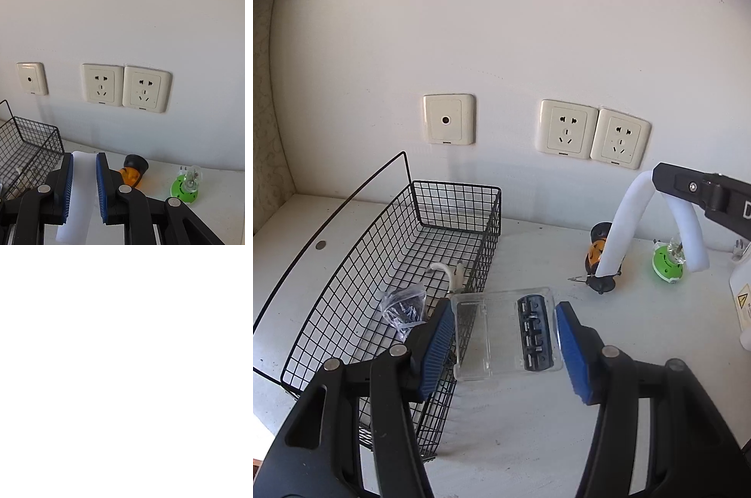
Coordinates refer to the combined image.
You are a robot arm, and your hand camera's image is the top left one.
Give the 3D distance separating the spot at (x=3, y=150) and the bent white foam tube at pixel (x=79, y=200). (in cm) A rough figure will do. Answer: Close to 39 centimeters.
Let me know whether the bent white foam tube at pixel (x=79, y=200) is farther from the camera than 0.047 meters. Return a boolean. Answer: true
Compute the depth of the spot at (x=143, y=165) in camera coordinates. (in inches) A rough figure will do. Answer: The spot at (x=143, y=165) sits about 13 inches away.
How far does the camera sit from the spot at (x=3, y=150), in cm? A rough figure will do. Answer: Somewhere near 36 centimeters.
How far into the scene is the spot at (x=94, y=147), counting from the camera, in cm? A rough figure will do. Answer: Depth: 43 centimeters.
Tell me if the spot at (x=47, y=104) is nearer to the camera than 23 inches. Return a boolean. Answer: true
